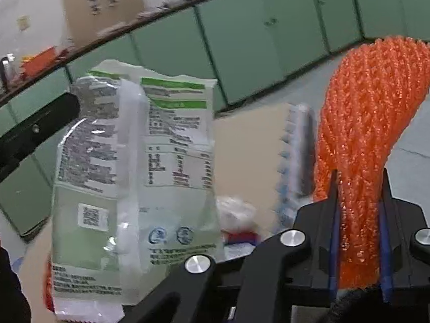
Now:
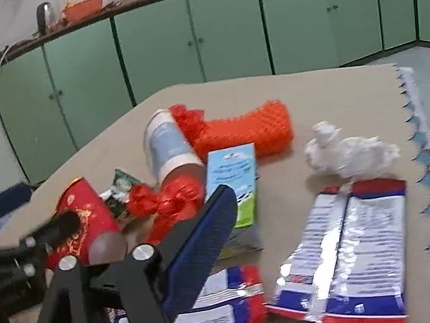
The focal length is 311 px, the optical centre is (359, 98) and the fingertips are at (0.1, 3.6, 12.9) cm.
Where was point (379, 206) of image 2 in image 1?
[234, 253]
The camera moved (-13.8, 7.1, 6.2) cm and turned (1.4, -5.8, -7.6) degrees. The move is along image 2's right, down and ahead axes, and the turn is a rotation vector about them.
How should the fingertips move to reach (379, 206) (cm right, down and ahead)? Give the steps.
Match in image 1: (234, 253)
Lens distortion: too large to triangulate
Depth by eye ≈ 22.4 cm
Right of the camera ≈ 1.6 cm
Down from the camera ≈ 8.1 cm
Offset = (right, down, depth) − fingertips = (1.6, 8.1, 22.4) − (0.1, 3.6, 12.9) = (1.5, 4.5, 9.5) cm
Between the fingers? no
